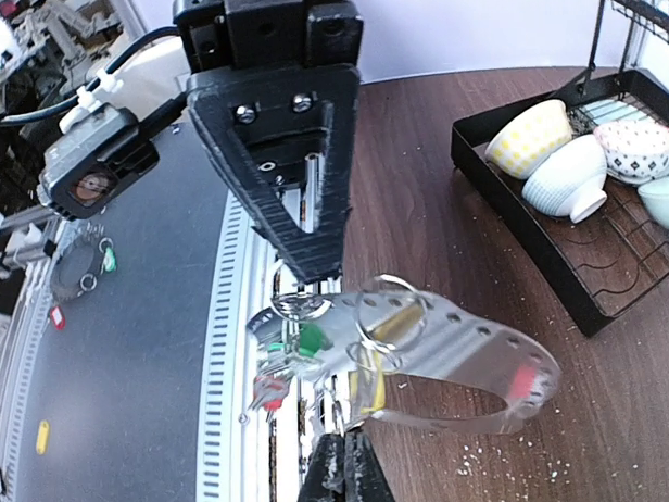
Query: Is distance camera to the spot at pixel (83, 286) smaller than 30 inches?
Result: yes
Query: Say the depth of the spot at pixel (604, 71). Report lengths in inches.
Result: roughly 21.3 inches
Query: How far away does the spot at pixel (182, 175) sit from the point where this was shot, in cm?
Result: roughly 56.7 centimetres
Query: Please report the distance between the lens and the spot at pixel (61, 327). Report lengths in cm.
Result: roughly 44.9 centimetres
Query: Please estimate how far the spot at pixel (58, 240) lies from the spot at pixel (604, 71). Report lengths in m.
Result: roughly 1.119 metres
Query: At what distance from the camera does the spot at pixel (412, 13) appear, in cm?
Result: roughly 55.2 centimetres
